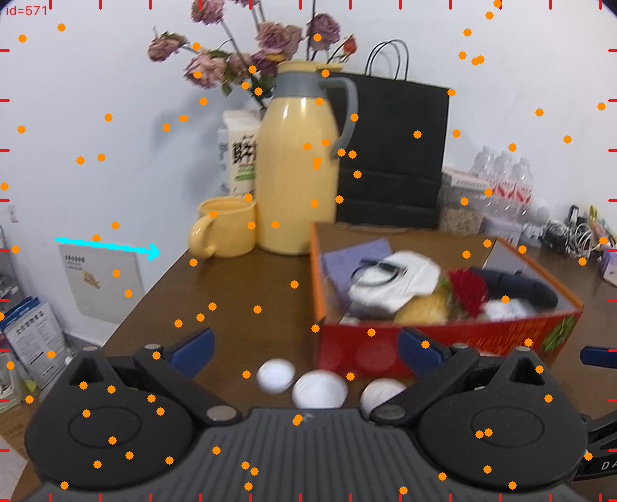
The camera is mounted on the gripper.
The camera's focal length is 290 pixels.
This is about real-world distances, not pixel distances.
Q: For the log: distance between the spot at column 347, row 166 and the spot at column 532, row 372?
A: 535mm
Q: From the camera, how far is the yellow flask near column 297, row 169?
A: 415mm
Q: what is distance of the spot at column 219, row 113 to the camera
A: 617mm
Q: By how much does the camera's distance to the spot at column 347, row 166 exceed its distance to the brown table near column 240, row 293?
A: 193mm
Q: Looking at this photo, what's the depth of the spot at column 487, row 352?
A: 228mm
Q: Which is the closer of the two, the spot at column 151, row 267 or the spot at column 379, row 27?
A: the spot at column 379, row 27
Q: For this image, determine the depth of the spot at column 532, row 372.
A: 68mm
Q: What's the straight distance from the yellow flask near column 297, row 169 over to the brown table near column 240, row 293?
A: 197mm
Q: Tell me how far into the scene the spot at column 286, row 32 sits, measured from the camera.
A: 359mm
